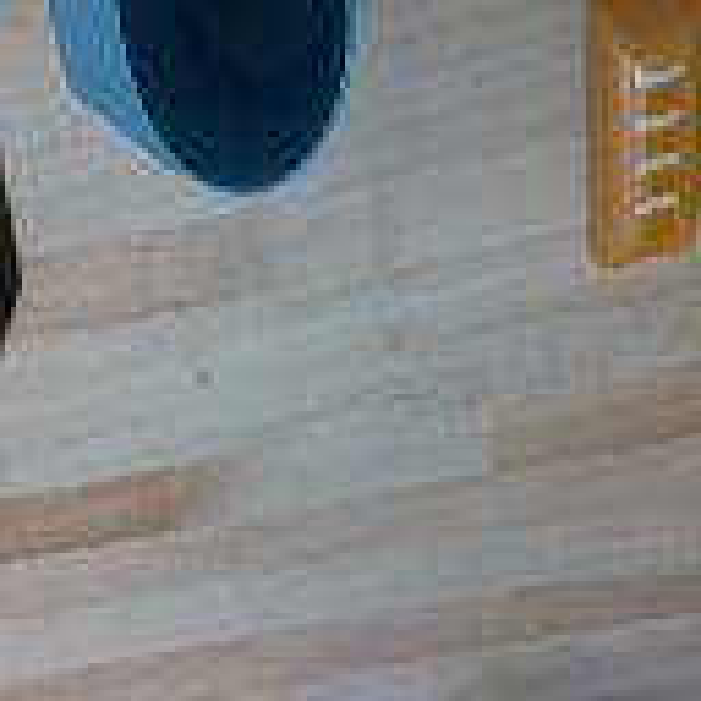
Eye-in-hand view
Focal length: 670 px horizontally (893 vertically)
[request] Locate a blue cup and estimate the distance from the camera (centimeters).
[reply] <232, 90>, 29.4 cm
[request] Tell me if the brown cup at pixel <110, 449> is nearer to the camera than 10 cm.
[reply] I can't find the brown cup in this picture.
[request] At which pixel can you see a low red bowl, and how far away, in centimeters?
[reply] I'd need a view that shows the low red bowl, and this one doesn't.
